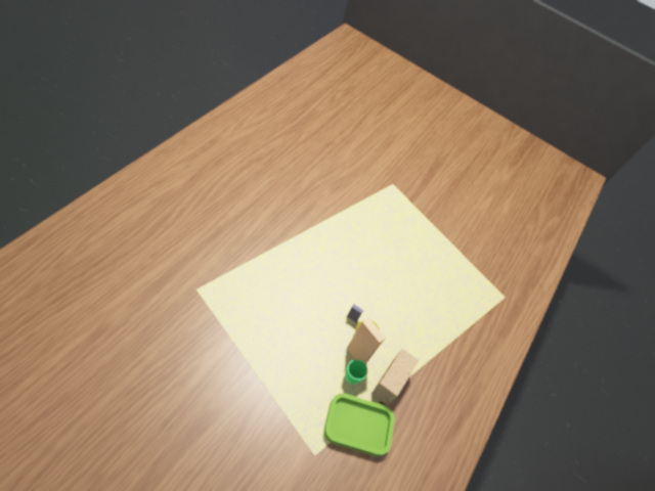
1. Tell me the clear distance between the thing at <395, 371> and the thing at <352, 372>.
3 cm
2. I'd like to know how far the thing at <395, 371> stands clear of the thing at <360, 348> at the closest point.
4 cm
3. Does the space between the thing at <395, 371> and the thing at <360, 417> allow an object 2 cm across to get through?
no
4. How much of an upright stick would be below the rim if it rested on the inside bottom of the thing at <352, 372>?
4 cm
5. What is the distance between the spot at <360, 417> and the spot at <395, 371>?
12 cm
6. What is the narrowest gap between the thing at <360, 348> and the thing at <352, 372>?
1 cm
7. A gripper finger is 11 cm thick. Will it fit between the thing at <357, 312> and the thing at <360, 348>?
no
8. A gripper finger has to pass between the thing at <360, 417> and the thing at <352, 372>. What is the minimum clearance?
3 cm
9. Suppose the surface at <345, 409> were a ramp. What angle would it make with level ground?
0°
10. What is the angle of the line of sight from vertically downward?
36°
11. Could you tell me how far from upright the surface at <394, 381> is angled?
90°
